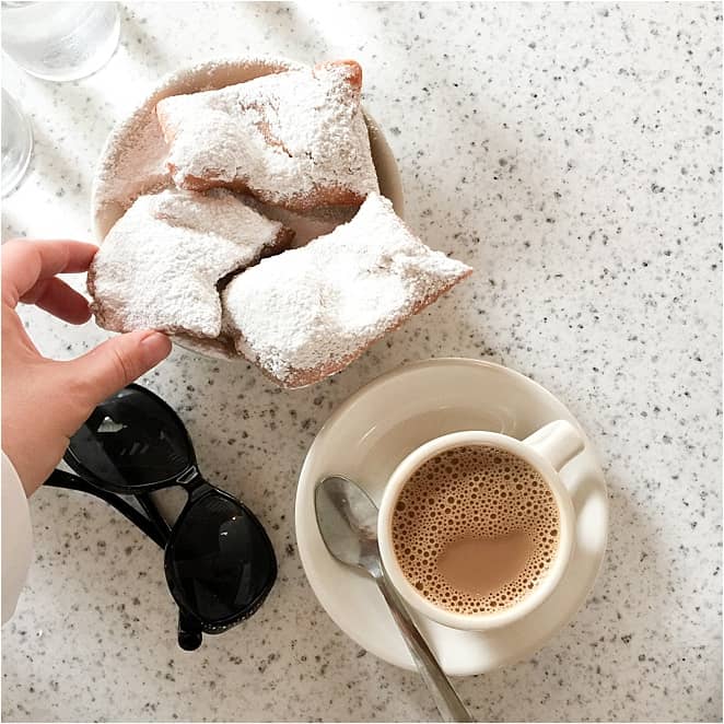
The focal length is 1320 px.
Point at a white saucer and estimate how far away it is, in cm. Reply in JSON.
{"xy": [382, 451], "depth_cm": 64.1}
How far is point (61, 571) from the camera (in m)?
0.67
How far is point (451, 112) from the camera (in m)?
0.67
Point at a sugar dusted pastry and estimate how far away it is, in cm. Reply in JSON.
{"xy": [334, 294], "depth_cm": 60.0}
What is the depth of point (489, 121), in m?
0.67
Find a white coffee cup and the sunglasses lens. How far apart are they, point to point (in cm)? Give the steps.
White coffee cup: at (528, 451), depth ≈ 59.6 cm
Sunglasses lens: at (220, 560), depth ≈ 65.2 cm
Gap in the image plane ≈ 15.6 cm
Depth gap = 65.2 − 59.6 = 5.6 cm
Straight-line distance = √(gap in the image plane² + depth gap²) = √(15.6² + 5.6²) = 16.6 cm
